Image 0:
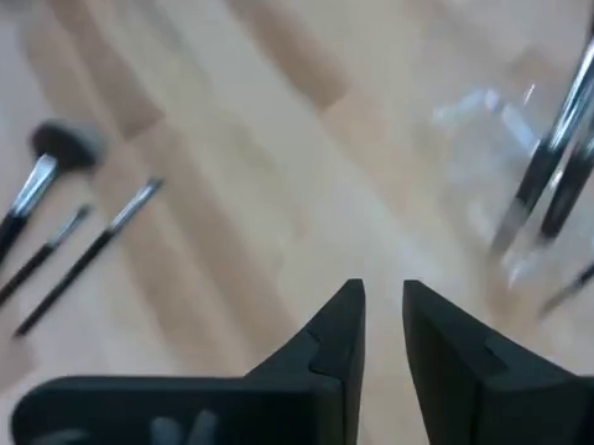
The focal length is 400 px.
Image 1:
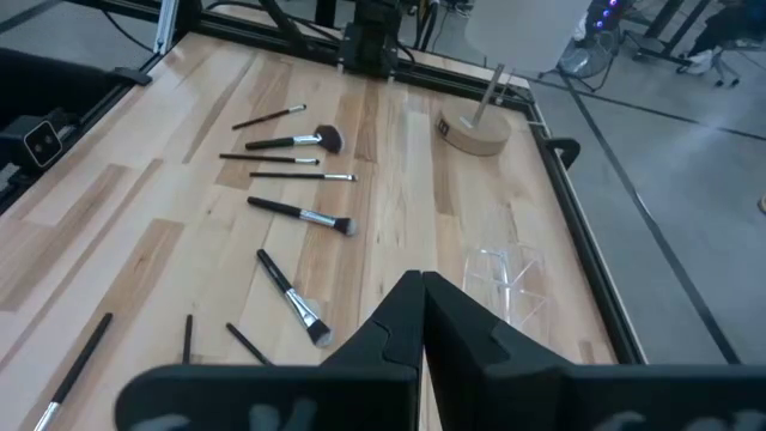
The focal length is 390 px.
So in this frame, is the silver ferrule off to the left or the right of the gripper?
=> Left
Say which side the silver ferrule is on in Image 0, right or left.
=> Left
